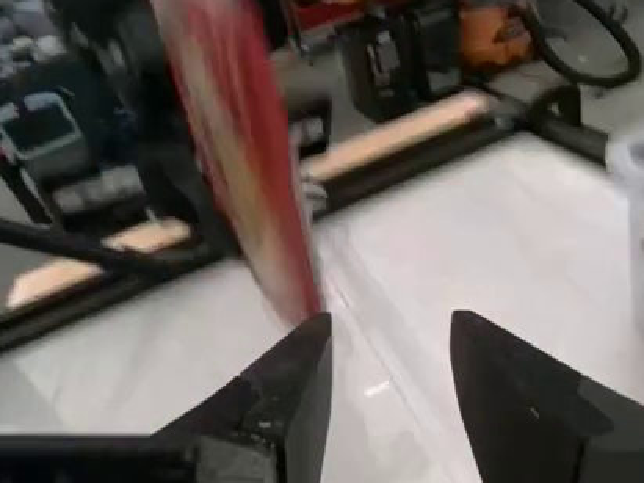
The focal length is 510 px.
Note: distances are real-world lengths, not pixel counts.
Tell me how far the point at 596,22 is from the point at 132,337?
130.89 inches

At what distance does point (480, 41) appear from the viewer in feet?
8.763

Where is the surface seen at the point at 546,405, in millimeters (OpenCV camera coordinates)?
(29, 21, 64)

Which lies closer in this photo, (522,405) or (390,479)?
(522,405)

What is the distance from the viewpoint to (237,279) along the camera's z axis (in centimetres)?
55.7

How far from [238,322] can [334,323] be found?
0.101 metres

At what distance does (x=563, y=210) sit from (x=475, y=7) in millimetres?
2514

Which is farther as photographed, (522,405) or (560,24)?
(560,24)

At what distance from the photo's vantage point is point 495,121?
66.0 centimetres

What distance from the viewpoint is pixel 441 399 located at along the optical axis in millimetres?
367

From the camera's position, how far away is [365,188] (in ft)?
2.026

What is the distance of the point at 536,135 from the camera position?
2.066 ft

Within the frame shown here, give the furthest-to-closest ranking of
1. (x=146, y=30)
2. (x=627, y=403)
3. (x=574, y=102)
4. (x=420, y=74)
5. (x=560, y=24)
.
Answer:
1. (x=560, y=24)
2. (x=420, y=74)
3. (x=574, y=102)
4. (x=146, y=30)
5. (x=627, y=403)

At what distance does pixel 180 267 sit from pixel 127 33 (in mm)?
342

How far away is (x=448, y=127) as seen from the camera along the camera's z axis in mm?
686

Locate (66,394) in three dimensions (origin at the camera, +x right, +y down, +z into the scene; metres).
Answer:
(-0.242, 0.145, 0.483)

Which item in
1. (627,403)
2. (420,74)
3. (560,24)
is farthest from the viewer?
(560,24)

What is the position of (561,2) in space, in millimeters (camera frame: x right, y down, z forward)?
(1444, -1439, 2966)

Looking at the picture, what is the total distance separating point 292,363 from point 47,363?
1.786 feet

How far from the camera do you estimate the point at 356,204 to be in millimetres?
614

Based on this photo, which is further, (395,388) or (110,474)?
(395,388)

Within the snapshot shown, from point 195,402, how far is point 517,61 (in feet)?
9.358

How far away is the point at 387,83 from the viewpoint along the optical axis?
264.3 centimetres
